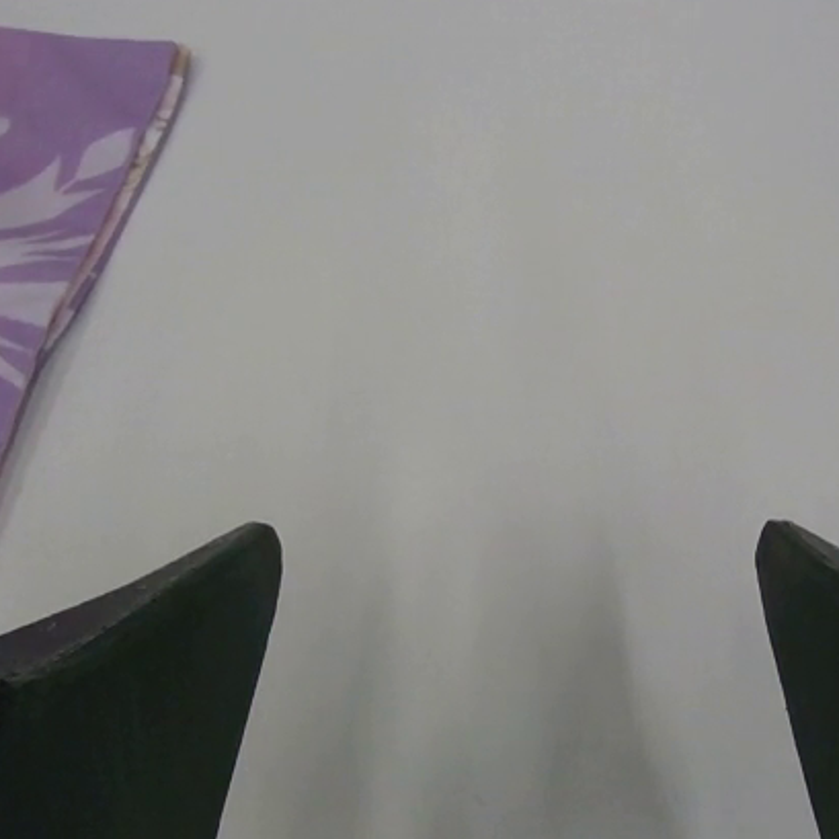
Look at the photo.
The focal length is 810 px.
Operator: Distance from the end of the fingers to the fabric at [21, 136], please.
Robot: 0.260 metres.
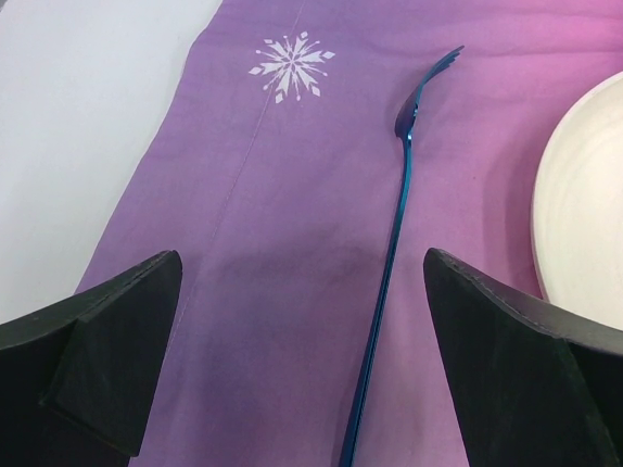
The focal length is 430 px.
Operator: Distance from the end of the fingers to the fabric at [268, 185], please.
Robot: 0.060 metres.
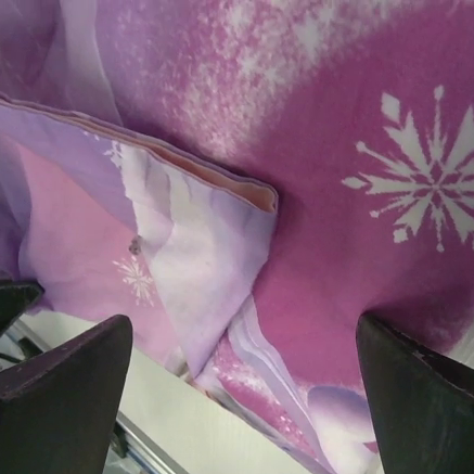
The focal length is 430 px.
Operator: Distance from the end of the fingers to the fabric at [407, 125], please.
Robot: 0.083 metres.
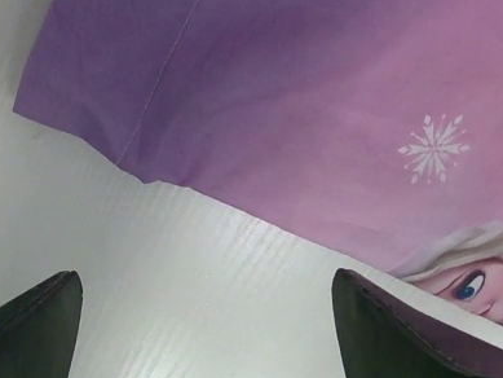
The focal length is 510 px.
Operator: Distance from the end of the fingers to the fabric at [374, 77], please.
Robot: 0.122 metres.
